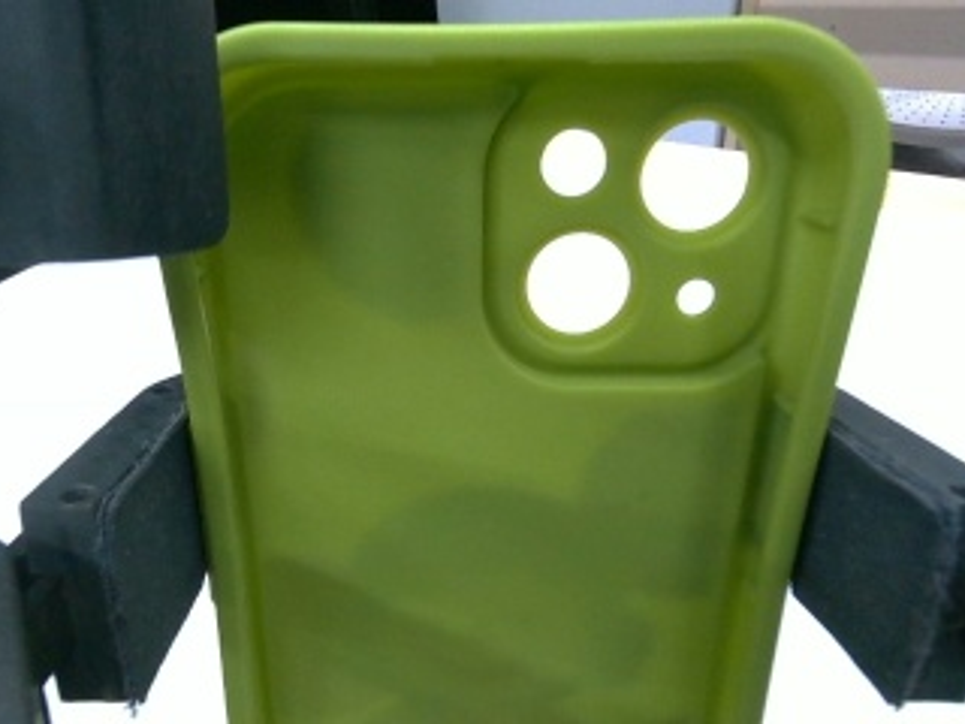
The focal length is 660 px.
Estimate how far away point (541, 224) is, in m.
0.08
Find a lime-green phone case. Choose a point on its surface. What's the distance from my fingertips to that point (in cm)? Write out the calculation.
Where the fingertips would meet: pixel (478, 399), depth ≈ 11.2 cm
Lime-green phone case: pixel (505, 490), depth ≈ 8.6 cm
Forward = object depth - fingertip depth = 8.6 - 11.2 = -2.6 cm
Right of the fingertips ≈ 0.1 cm
Down from the fingertips ≈ 1.0 cm
Straight-line distance = √(forward² + right² + down²) = √((-2.6)² + 0.1² + 1.0²) = 2.8 cm
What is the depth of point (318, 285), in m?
0.08
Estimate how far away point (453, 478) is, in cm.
8.5
